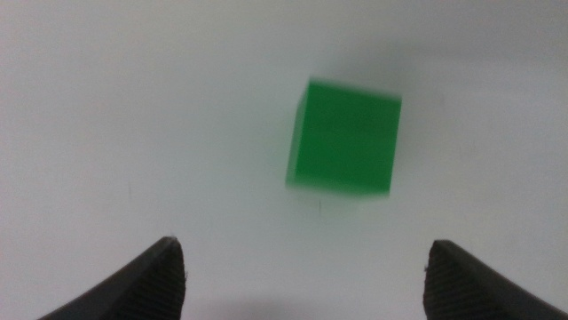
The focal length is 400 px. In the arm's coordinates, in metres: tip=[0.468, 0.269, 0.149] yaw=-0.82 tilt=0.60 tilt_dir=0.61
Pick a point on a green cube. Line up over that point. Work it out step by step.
Green cube: at (343, 140)
Where the gripper would land: (272, 266)
Gap right in the picture ≈ 0.032 m
Gap up in the picture ≈ 0.063 m
Picture right, in the arm's axes = (cos(yaw), sin(yaw)) = (cos(-0.82), sin(-0.82)) = (0.682, -0.731)
Picture up, in the arm's axes = (-sin(yaw), cos(yaw)) = (0.731, 0.682)
Move = gap right × picture right + gap up × picture up = 0.032 × (0.682, -0.731) + 0.063 × (0.731, 0.682) = (0.068, 0.020) m
Target = tip + move = (0.468, 0.269) + (0.068, 0.020) = (0.536, 0.289) m
Length of the move = √(0.068² + 0.020²) = 0.071 m
Lined up already (within 0.02 m)? 0.071 ≥ 0.02, so no
